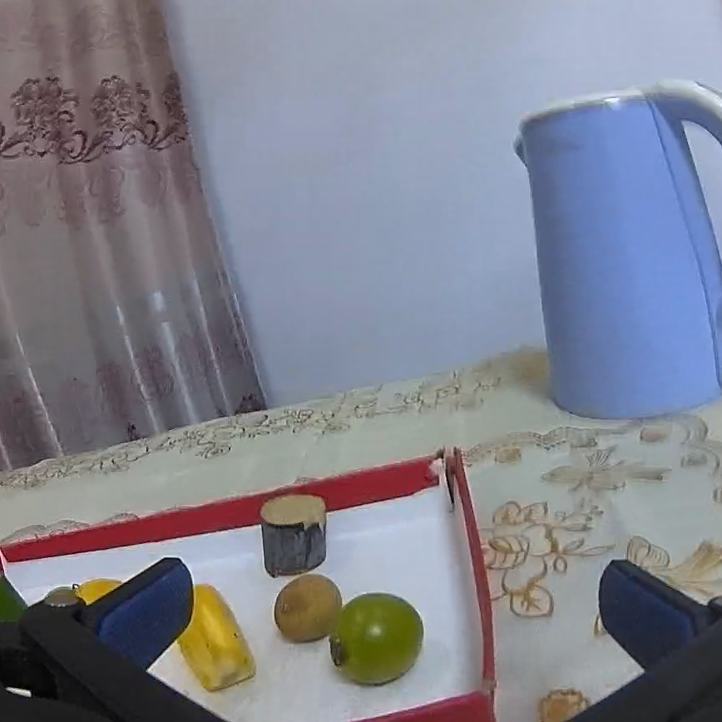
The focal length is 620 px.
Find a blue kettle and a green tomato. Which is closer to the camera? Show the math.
Blue kettle: at (638, 296), depth: about 40.0 cm
Green tomato: at (379, 630), depth: about 21.2 cm
Depths: 21.2 < 40.0
Closer: green tomato
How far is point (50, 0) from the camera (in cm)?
98.0
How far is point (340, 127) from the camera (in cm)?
114.1
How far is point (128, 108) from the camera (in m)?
1.18
